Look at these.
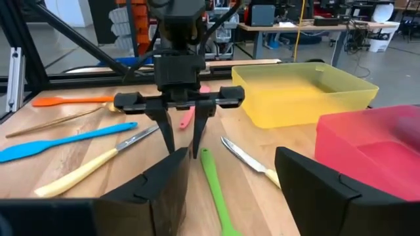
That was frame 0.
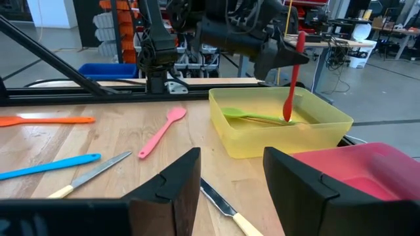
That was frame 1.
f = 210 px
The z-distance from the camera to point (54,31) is 452 cm.
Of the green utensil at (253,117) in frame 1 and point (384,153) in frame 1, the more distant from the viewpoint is the green utensil at (253,117) in frame 1.
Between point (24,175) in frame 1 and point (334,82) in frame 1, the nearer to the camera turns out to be point (24,175) in frame 1.
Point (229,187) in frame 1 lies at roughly 32 cm from the camera.
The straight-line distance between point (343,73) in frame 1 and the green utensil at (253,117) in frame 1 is 437 cm.
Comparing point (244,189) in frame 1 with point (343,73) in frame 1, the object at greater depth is point (343,73) in frame 1.
